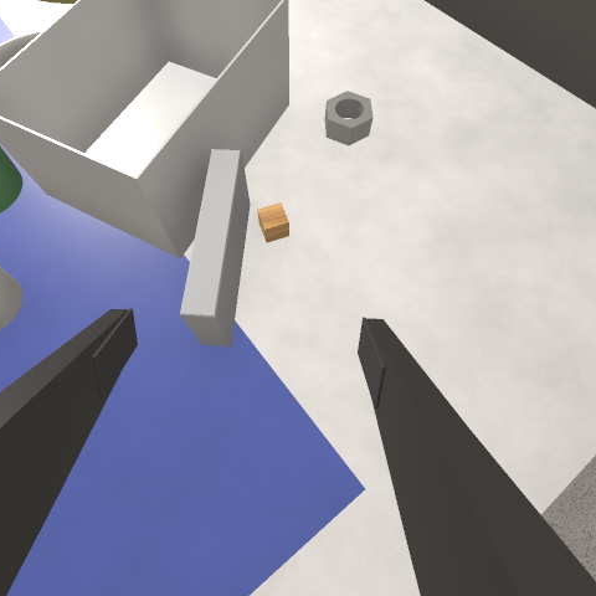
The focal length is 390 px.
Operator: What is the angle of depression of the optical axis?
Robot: 67 deg
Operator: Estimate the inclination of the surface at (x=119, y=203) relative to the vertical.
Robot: 0 deg
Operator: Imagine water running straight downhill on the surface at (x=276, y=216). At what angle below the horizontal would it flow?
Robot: 0 deg
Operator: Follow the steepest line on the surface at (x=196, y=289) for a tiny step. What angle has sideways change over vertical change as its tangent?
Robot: 90 deg
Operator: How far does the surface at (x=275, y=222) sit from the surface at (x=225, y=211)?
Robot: 56 mm
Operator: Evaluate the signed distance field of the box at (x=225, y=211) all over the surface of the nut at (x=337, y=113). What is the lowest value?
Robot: 98 mm
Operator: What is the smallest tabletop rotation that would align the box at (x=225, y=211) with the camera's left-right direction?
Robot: 86 deg
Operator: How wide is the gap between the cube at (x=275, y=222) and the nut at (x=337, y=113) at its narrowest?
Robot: 94 mm
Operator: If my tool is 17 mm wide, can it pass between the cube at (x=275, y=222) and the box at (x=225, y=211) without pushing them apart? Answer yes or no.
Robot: no
